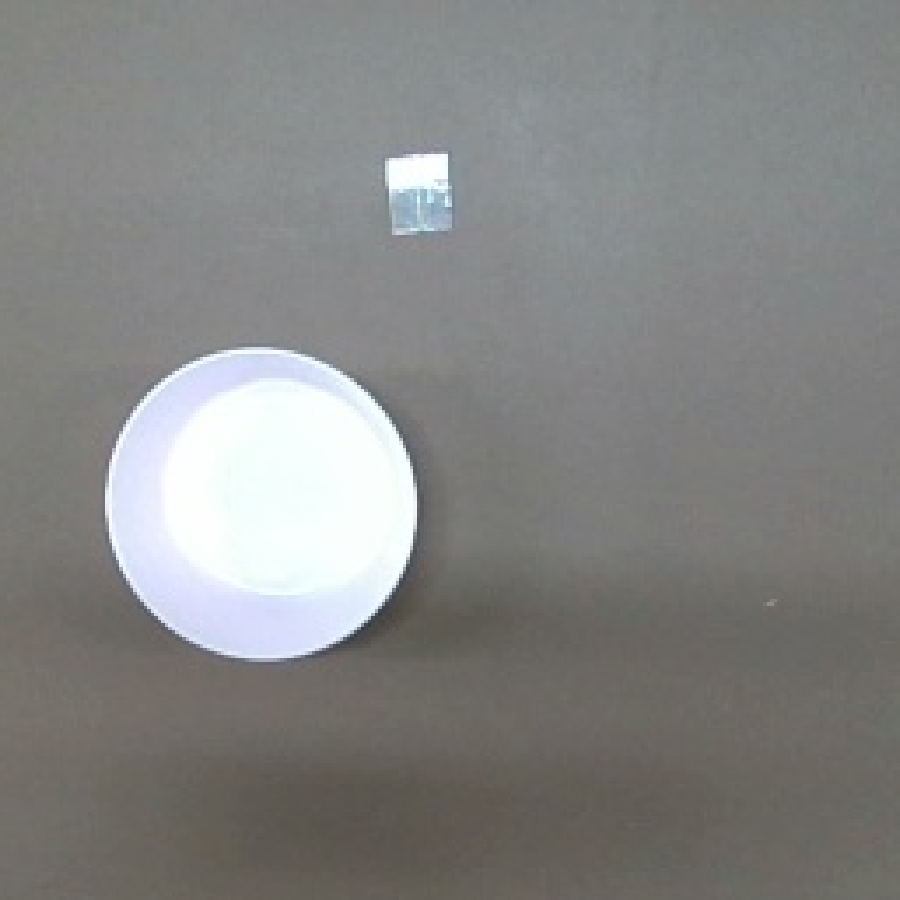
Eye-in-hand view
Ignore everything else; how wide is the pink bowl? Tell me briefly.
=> Roughly 12.6 cm.
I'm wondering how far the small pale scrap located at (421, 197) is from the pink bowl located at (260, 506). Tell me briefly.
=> Around 14.0 cm, point to point.
